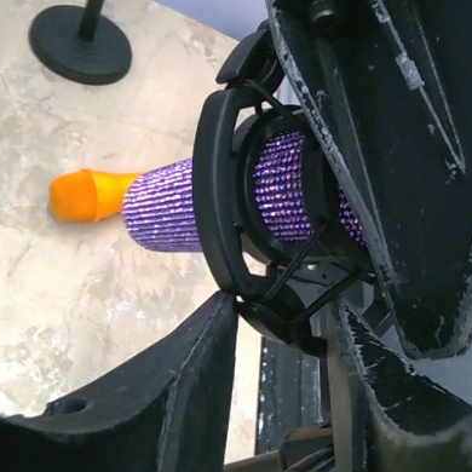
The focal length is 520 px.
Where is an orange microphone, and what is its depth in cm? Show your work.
Position in the image: (90, 194)
Endpoints: (96, 171), (96, 220)
Size in the image = 220 - 171 = 49 px
Actual size ≈ 4.4 cm
Distance from the camera = focal length · actual size / size in the image = 520 · 4.4 / 49 = 46.7 cm
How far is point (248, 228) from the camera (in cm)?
14.6
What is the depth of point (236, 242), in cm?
14.1
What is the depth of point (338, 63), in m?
0.12
